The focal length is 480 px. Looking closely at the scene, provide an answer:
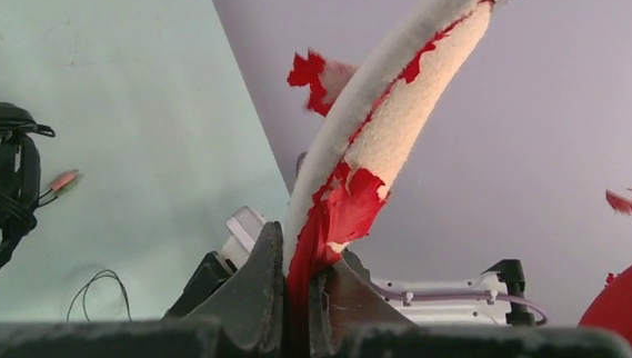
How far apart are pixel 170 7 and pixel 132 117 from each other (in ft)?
0.823

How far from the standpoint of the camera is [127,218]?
0.613 m

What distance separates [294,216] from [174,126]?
26.66 inches

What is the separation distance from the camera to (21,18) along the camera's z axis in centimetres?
56.5

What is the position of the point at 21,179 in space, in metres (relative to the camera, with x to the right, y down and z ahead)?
(-0.279, 0.001, 0.442)

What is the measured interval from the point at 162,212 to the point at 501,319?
456 mm

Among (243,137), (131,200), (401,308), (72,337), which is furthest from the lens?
(243,137)

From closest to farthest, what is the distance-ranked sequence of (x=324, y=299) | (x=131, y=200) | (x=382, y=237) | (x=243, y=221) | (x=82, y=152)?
(x=324, y=299) → (x=243, y=221) → (x=82, y=152) → (x=131, y=200) → (x=382, y=237)

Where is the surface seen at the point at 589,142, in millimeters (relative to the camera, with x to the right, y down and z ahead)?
(431, -57, 760)

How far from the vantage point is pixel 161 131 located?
0.708 m

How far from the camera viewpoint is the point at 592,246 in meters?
0.795

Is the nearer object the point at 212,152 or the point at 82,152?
the point at 82,152

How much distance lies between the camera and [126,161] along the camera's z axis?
637 mm

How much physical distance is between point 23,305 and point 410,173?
648 millimetres

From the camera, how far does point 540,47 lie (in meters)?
0.755

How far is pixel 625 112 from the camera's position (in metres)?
0.729

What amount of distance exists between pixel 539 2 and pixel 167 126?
605 millimetres

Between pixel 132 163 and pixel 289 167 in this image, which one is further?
pixel 289 167

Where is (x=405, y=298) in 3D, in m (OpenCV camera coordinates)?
(0.099, 0.132, 0.534)

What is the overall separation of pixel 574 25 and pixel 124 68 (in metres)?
0.677

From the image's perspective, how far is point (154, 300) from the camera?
0.612 metres

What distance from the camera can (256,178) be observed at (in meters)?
0.875

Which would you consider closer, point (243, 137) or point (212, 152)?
point (212, 152)
